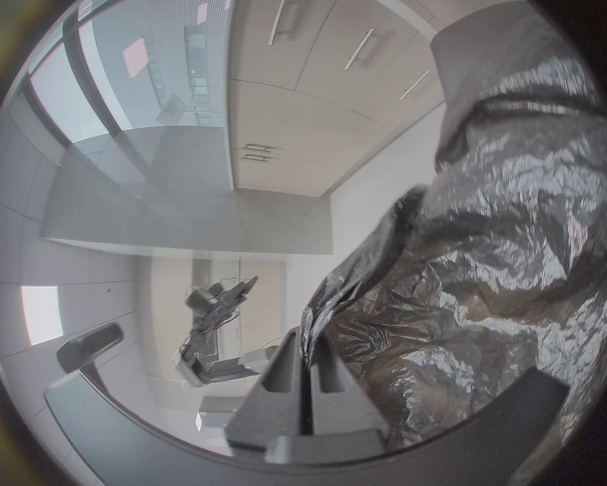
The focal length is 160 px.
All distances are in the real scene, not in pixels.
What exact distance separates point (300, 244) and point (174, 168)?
3.593ft

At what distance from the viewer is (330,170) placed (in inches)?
36.26

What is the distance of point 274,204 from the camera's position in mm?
1172

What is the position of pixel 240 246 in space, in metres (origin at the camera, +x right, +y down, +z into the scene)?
(-0.411, 0.027, 1.046)

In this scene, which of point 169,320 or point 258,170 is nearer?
point 258,170

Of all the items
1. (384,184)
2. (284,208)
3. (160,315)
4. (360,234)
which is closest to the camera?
(384,184)

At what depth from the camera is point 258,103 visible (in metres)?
0.470

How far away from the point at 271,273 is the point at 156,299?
6.486 ft

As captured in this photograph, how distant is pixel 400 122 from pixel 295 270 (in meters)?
1.897

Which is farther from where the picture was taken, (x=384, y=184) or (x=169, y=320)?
(x=169, y=320)

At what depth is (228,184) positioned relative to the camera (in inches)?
42.10

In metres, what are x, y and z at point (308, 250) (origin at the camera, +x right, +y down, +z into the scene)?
(0.046, 0.054, 1.213)

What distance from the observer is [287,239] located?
3.834ft

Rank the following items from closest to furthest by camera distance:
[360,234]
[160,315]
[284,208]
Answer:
[360,234] < [284,208] < [160,315]

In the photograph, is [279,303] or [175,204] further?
[279,303]

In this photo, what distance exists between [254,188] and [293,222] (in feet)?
1.241

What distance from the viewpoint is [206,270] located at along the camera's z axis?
2.563 metres

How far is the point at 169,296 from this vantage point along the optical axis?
2.077 metres

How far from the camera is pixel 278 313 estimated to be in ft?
8.218

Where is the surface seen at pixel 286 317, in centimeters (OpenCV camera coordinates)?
(-24.9, 118.3, 246.2)

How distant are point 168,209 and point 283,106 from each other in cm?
96.5

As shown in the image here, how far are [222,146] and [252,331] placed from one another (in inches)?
97.48

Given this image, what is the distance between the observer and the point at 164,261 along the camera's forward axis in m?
2.120
